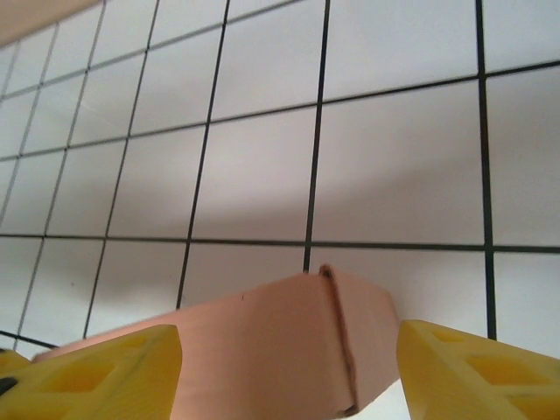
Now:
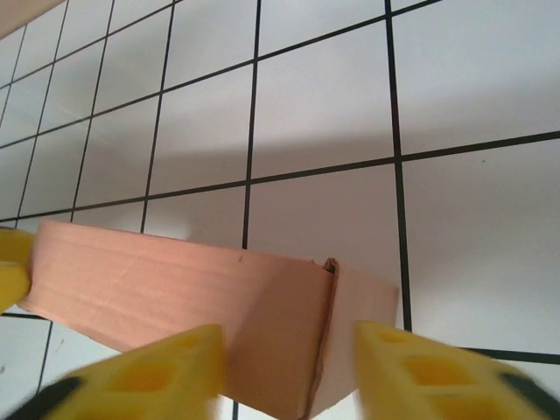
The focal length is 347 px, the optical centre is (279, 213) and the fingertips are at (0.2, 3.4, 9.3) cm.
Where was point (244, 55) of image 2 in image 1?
[304, 97]
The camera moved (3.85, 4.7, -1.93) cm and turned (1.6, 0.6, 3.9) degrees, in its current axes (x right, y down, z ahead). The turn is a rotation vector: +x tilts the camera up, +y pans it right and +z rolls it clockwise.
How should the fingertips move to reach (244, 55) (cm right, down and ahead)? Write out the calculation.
In image 1: (304, 97)
Lens distortion: small
Without the rotation = (304, 97) rotated by (-1.6, -0.6, -3.9) degrees = (293, 106)
Shift in y = 106 − 55 = 51 px
Pixels from centre = 106 − 213 = -107 px
Depth = (focal length × move down − pixels from centre × move ahead) / shift = (347 × 4.7 − (-107) × (-1.93)) / 51 = (1630.9 − 206.51) / 51 = 1424.39 / 51 = 27.9 cm
Right of the camera = (x − centre x) × depth / focal length = (244 − 279) × 27.9 / 347 = -2.8 cm
Down from the camera = (y − centre y) × depth / focal length = (55 − 213) × 27.9 / 347 = -12.7 cm
From the fingertips = (right, down, depth) − fingertips = (-2.8, -12.7, 27.9) − (0.2, 3.4, 9.3) = (-3.0, -16.1, 18.6) cm
Between the fingers? no
